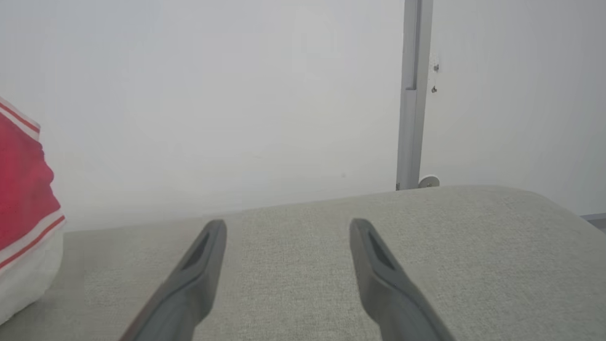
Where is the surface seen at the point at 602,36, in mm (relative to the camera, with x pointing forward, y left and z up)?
(586, -564, 252)

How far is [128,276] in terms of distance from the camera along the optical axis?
298 millimetres

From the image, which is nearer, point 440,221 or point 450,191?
point 440,221

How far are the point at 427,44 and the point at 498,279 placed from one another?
1.389ft

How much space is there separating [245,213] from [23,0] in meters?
0.450

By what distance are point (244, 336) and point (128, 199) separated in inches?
16.68

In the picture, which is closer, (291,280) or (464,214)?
(291,280)

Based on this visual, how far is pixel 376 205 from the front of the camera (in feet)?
1.287

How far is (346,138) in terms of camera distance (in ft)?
1.818

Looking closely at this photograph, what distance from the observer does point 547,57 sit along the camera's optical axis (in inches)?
23.04

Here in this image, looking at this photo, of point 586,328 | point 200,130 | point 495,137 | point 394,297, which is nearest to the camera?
point 394,297

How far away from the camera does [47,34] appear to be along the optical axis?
1.372 ft

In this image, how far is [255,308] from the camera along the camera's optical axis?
0.249 meters

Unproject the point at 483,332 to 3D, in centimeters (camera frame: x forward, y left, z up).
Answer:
(22.0, -12.8, -11.6)

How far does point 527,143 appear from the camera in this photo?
0.651 meters

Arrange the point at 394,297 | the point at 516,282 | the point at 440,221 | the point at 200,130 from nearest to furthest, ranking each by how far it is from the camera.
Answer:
the point at 394,297
the point at 516,282
the point at 440,221
the point at 200,130

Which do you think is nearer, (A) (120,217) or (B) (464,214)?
(B) (464,214)

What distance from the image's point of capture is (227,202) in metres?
0.567

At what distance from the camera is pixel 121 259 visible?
1.078 ft

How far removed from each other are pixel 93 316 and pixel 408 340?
0.297m

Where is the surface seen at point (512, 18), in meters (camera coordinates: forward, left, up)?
(0.549, -0.366, 0.267)

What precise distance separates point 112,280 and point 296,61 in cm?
39.5

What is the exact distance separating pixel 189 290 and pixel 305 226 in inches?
11.31
